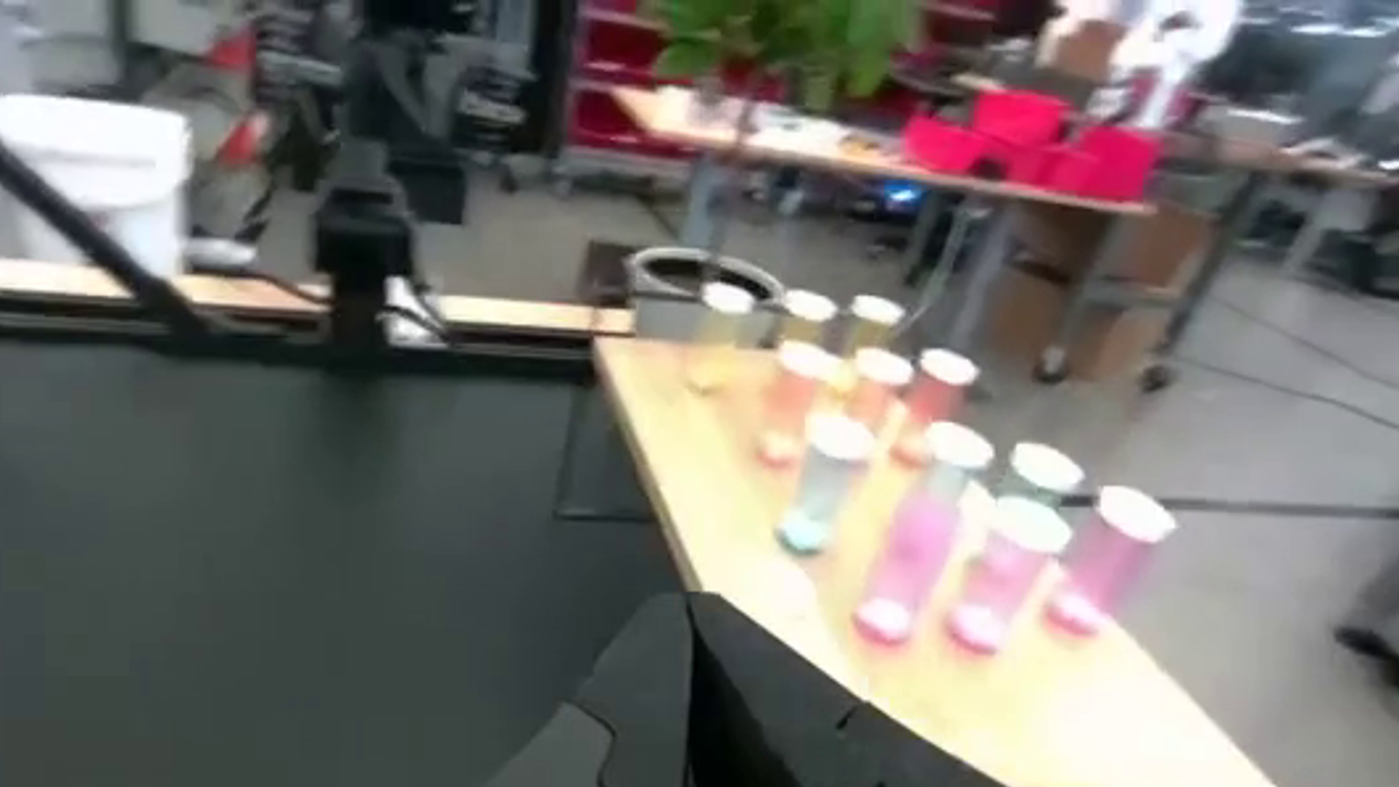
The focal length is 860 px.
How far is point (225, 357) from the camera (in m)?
0.756
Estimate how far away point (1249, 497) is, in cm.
286.6
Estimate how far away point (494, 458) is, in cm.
69.6
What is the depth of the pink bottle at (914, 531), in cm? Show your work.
Actual span ≈ 2.4 cm
Opposite edges: (892, 523), (953, 547)
Apparent span = sqrt((953 - 892)^2 + (547 - 523)^2) = 66 px
Distance from the camera = focal length * actual span / apparent span = 860 * 2.4 / 66 = 31.3 cm
